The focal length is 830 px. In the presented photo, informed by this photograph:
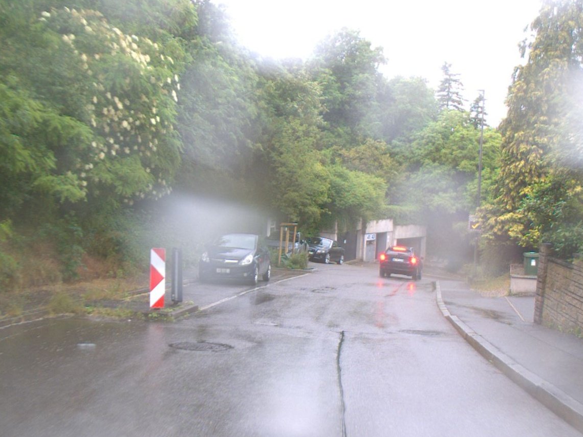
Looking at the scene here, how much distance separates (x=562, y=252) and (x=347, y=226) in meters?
42.4

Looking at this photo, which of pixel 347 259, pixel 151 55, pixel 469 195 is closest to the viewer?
pixel 151 55

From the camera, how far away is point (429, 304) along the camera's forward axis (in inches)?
830

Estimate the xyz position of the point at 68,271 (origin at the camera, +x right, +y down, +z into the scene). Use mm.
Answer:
(-4785, 1085, 17828)

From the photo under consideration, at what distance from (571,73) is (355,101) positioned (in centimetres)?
4373

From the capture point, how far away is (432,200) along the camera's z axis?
6859 centimetres

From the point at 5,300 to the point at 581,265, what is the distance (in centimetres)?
915

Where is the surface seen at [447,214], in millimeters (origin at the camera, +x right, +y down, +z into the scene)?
(13833, -312, 73327)

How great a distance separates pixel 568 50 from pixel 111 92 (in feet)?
69.3

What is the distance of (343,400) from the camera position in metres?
7.77

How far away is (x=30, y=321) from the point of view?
13014mm

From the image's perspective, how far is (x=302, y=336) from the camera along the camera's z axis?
12.7 m

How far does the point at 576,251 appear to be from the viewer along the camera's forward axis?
14.7 m

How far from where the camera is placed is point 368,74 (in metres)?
76.4

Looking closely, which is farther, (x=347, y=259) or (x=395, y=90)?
(x=395, y=90)

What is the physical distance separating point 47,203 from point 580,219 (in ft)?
36.3

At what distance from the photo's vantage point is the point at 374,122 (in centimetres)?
7243

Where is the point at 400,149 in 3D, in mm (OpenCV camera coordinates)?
(9555, -5810, 72796)

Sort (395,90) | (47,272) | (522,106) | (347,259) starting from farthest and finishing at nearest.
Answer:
(395,90), (347,259), (522,106), (47,272)

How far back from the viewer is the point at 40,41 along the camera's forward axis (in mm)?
18353

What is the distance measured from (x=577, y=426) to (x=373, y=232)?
55780 millimetres

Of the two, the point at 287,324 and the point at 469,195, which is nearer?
the point at 287,324

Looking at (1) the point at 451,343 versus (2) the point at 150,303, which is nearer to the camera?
(1) the point at 451,343
